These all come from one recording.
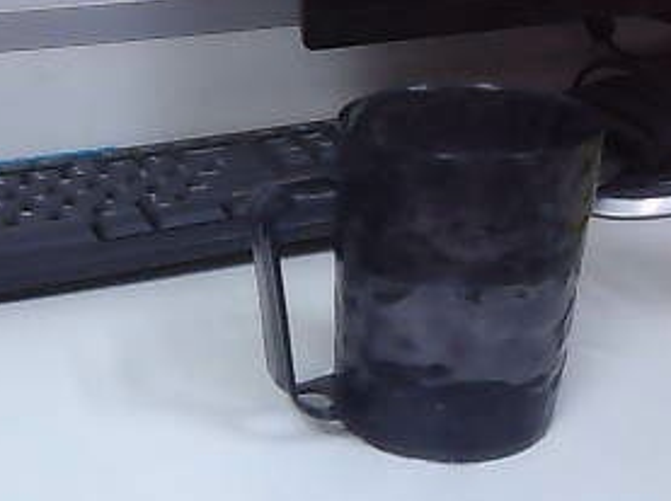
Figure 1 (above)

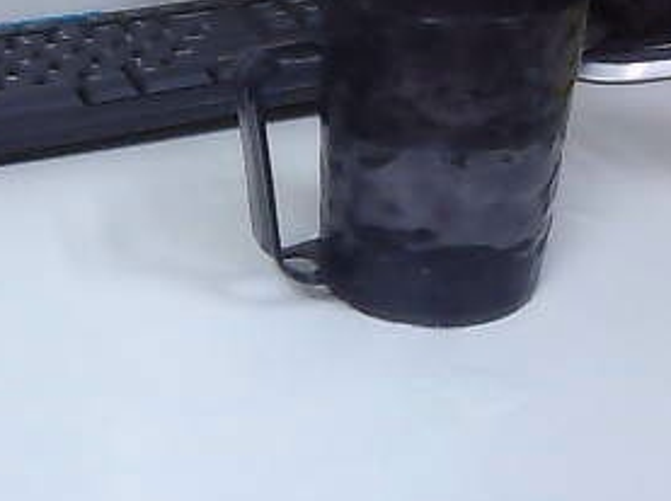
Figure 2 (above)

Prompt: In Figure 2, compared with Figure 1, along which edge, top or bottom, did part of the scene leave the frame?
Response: top

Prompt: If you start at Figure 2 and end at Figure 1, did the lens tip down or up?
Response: up

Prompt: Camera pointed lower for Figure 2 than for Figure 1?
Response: yes

